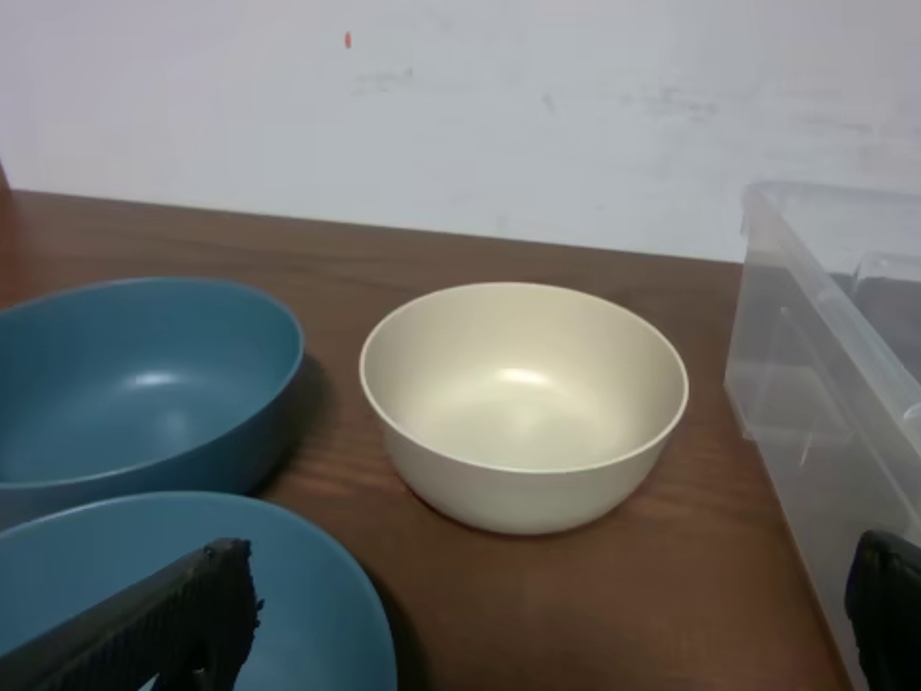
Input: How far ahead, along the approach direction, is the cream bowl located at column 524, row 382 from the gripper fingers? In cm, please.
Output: About 27.8 cm, forward only.
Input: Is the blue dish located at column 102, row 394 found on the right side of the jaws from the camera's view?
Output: No
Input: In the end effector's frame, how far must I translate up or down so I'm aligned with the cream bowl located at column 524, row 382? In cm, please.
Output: Shift 12.4 cm down.
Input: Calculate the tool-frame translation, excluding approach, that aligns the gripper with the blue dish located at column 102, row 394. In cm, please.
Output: Move the gripper 25.3 cm left and 10.9 cm down.
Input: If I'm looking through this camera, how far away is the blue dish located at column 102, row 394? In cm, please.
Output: Looks like 35.6 cm.
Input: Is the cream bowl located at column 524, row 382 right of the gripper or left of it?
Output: Going by the photo, left.
